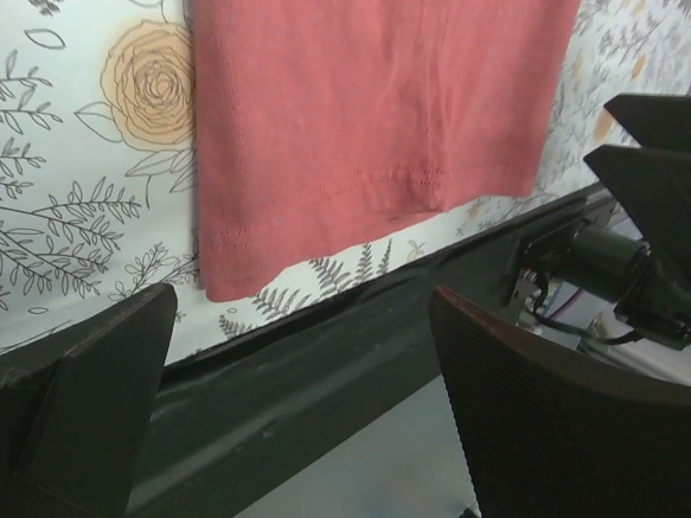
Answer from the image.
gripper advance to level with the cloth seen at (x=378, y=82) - 10.3 cm
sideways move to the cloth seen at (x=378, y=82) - right 3.4 cm
